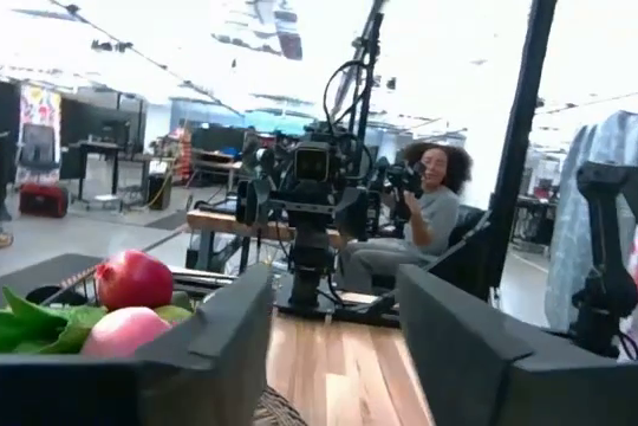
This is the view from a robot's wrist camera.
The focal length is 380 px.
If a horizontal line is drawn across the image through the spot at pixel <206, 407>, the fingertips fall above it.
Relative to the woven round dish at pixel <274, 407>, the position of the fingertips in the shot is higher.
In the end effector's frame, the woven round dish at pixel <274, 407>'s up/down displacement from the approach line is 0.326 m down.
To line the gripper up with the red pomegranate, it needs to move 0.202 m left.
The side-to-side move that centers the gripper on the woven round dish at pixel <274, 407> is 0.051 m left.
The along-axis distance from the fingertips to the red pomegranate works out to 0.276 m.
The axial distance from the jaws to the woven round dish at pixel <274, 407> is 0.264 m.
